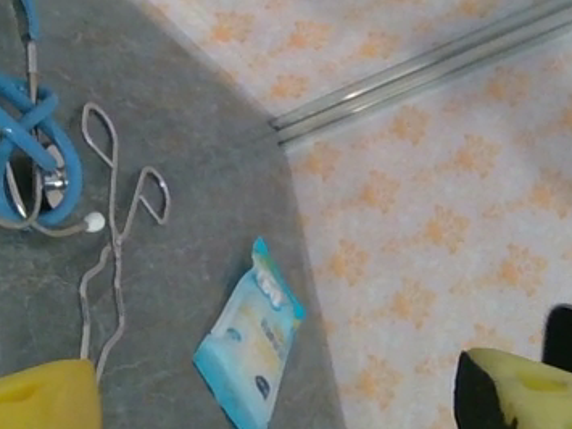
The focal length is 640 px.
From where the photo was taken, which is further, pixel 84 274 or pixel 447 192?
pixel 447 192

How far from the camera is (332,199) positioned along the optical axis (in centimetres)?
81.1

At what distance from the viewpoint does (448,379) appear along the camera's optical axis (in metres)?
0.688

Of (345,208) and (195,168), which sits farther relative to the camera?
(345,208)

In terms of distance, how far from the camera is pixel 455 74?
0.772m

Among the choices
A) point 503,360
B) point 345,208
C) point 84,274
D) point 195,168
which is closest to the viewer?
point 503,360

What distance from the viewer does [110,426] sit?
363mm

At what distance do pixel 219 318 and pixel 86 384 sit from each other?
1.366ft

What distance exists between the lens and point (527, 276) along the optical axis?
0.680m

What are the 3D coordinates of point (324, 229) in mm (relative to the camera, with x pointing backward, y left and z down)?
(-806, -49, 18)

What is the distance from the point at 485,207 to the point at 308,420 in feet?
1.006

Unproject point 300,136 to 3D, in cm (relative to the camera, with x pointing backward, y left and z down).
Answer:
(-84.1, -1.9, -10.5)

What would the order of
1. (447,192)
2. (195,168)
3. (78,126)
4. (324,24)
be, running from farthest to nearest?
(447,192) → (324,24) → (195,168) → (78,126)

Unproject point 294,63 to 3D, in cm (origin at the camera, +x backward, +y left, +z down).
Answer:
(-75.0, -1.0, -18.2)

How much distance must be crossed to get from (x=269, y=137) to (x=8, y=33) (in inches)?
16.43

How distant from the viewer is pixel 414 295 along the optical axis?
73.0 cm

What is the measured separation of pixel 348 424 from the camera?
0.705 meters

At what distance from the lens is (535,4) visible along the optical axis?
72.1 cm

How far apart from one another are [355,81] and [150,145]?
37.7 cm

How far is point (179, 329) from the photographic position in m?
0.457

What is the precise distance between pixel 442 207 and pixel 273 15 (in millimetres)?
294

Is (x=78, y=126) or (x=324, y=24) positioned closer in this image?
(x=78, y=126)

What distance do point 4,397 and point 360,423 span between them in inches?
26.55
